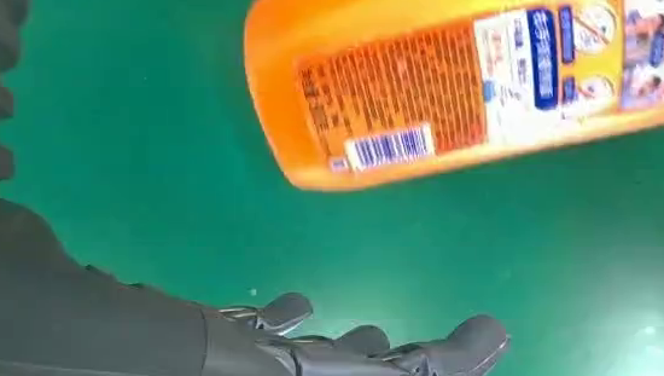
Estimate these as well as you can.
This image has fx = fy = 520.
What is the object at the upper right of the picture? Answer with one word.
Bottle
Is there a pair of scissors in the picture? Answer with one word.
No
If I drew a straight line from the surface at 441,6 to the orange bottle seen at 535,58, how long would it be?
4.1 cm.
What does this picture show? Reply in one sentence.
An orange bottle with a printed label and barcode is above a shiny green surface, with dark grey robotic fingers at the lower left and bottom.
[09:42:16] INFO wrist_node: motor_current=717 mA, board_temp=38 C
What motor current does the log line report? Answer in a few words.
717 mA
